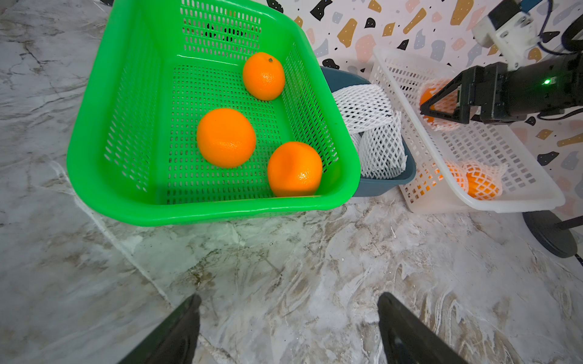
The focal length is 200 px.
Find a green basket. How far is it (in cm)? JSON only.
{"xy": [177, 47], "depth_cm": 34.6}
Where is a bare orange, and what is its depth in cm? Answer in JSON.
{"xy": [264, 76], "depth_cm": 33.5}
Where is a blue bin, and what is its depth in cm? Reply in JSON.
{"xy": [339, 79], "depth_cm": 39.4}
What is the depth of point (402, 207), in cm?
35.8
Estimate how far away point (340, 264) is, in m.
0.274
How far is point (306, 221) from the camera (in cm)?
28.9
